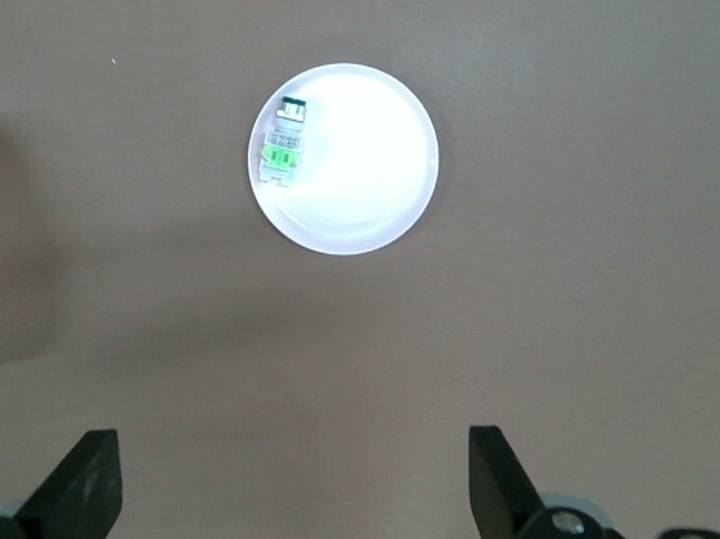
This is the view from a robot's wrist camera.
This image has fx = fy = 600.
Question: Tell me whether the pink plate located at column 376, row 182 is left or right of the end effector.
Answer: right

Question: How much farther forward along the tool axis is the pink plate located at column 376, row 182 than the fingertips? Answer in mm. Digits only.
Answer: 435

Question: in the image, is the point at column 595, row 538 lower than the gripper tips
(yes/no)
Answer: yes

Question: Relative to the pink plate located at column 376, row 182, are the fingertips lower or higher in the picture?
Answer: lower

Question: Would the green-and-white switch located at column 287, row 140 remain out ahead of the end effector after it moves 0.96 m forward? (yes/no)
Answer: no

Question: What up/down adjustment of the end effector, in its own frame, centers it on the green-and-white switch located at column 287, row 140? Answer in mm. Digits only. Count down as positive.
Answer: -91

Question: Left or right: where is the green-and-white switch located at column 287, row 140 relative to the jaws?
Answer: left

